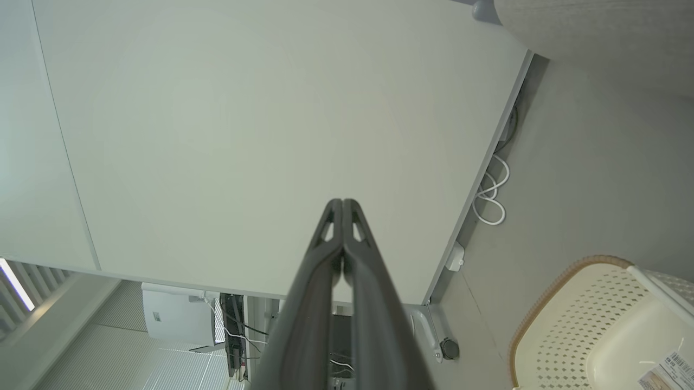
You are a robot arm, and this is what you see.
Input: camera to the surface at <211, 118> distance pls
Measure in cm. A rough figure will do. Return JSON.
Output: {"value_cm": 67}
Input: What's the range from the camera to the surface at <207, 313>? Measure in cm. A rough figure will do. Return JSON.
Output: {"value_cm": 130}
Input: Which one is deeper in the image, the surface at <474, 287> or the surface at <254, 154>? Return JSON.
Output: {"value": "surface at <474, 287>"}
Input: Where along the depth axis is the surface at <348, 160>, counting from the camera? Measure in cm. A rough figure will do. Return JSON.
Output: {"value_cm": 73}
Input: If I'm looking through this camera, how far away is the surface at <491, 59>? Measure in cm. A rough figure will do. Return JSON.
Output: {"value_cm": 62}
